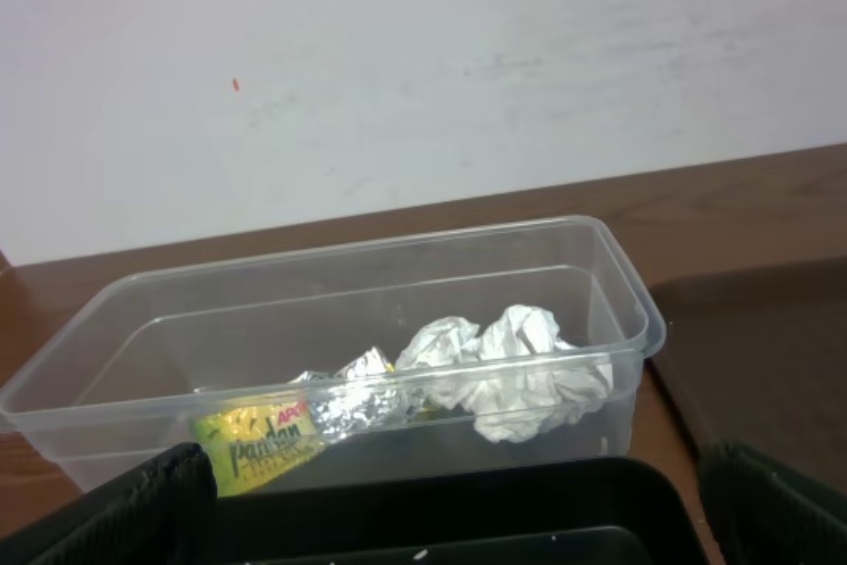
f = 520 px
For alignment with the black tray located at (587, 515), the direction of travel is right.
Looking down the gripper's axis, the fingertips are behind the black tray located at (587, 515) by 10.4 cm.
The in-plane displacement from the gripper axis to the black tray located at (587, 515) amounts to 6.6 cm to the right and 13.6 cm down.
